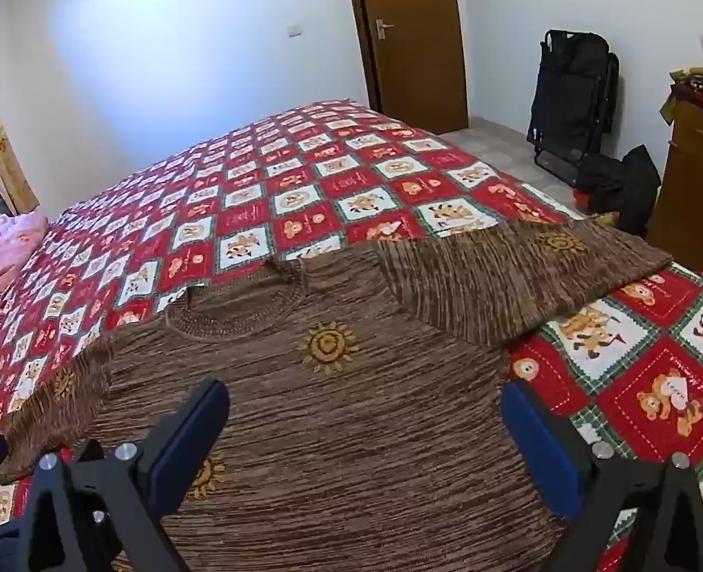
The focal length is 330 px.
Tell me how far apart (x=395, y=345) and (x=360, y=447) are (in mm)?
85

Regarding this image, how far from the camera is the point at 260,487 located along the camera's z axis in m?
0.18

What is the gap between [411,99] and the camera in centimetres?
204.9

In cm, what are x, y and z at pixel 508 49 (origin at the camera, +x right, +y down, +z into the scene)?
(111.3, -171.0, 169.0)

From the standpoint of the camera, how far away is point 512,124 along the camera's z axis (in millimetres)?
2085

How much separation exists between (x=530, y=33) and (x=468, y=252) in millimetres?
2269

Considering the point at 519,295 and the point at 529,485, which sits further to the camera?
the point at 519,295

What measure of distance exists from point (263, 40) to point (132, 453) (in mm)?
2192

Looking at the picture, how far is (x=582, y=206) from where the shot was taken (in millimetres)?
1309

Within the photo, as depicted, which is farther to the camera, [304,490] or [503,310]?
[503,310]

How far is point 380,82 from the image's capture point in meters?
1.90

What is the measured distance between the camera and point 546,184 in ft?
5.11

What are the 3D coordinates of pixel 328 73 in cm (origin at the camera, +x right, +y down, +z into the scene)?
(-16.1, -138.4, 179.9)

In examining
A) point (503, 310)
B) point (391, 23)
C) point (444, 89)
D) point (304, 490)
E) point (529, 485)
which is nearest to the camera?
point (529, 485)

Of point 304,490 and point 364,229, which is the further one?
point 364,229

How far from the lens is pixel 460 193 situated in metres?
0.43

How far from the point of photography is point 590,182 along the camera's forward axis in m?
1.23

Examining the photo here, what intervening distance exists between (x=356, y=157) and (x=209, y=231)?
30.7 cm

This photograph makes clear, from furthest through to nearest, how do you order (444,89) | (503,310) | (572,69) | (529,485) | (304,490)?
(444,89)
(572,69)
(503,310)
(304,490)
(529,485)

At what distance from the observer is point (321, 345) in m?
0.27

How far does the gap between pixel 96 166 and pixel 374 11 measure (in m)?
2.06

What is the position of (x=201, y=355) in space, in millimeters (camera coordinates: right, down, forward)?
(-140, 64, 276)

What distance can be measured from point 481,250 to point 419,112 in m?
2.24
